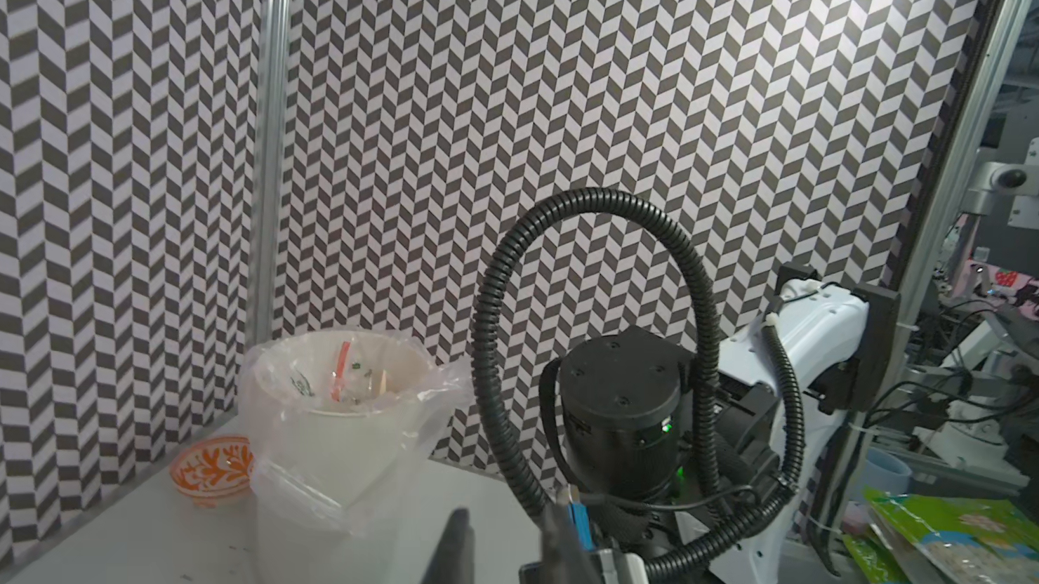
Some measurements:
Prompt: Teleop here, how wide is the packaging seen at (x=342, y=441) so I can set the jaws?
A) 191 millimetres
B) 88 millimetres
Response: A)

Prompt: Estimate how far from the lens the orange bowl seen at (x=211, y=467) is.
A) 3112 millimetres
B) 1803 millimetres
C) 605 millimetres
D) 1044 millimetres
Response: C)

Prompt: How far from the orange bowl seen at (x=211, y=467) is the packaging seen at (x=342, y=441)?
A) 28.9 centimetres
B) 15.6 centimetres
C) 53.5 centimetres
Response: A)

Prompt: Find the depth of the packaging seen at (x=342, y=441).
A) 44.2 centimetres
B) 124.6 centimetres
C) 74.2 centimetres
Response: A)

